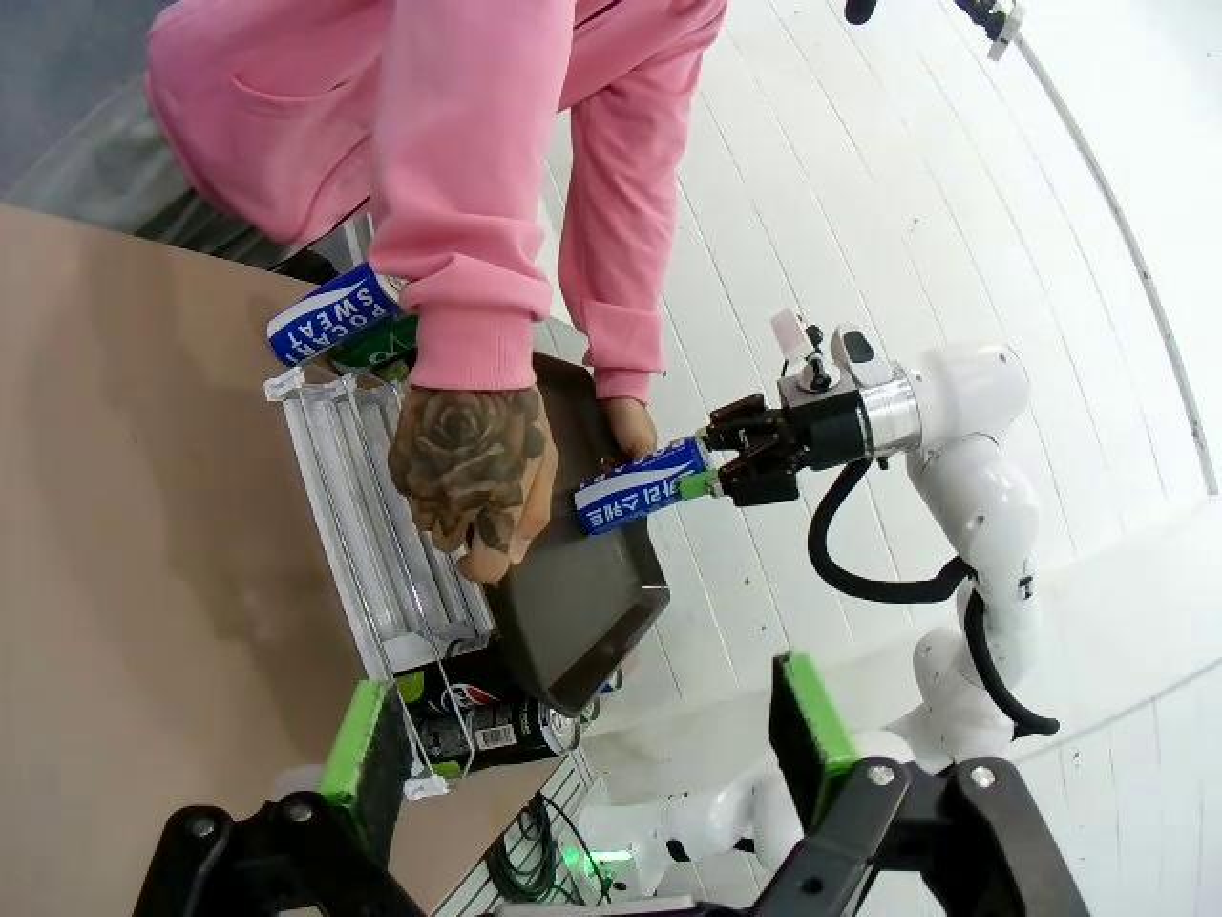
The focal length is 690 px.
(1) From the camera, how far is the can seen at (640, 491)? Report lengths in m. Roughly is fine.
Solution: approx. 0.64 meters
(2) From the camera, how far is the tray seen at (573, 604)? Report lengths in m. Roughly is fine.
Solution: approx. 0.63 meters
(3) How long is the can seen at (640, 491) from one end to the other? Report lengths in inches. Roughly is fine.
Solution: approx. 5 inches
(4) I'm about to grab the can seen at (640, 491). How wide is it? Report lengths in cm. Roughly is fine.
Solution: approx. 5 centimeters
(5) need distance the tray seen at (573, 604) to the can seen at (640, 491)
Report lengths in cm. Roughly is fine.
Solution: approx. 12 centimeters
